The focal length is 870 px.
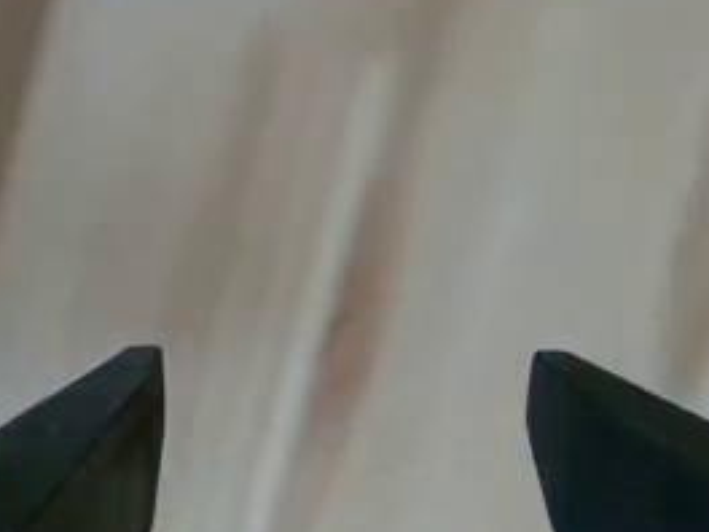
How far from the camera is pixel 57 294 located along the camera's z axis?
0.709 feet

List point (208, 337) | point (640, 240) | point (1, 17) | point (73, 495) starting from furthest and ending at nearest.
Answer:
1. point (640, 240)
2. point (208, 337)
3. point (1, 17)
4. point (73, 495)

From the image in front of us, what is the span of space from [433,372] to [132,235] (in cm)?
9.1

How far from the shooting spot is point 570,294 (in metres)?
0.25

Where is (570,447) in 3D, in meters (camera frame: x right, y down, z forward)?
(0.023, 0.020, 0.097)

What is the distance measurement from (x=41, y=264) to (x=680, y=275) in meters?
0.18

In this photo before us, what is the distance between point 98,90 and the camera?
0.21 m

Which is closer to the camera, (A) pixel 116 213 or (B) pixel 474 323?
(A) pixel 116 213

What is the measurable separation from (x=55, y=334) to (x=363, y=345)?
0.268ft

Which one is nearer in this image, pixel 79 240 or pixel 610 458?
pixel 610 458

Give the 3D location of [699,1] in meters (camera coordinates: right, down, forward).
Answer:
(0.098, -0.076, 0.254)

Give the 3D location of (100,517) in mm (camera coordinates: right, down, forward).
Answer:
(-23, 23, 77)

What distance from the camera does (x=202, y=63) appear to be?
0.719 feet

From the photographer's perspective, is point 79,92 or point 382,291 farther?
point 382,291

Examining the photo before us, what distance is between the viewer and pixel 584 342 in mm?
256

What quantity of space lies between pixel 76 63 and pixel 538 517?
0.591 ft

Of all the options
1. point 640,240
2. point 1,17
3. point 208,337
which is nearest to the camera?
point 1,17

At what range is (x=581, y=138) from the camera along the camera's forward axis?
249mm

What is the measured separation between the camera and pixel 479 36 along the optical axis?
23.8 centimetres

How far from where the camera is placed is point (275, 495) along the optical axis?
0.779 ft

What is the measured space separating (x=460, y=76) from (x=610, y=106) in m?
0.04

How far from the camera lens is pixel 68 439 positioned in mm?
77

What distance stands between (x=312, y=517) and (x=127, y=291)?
8.1 cm
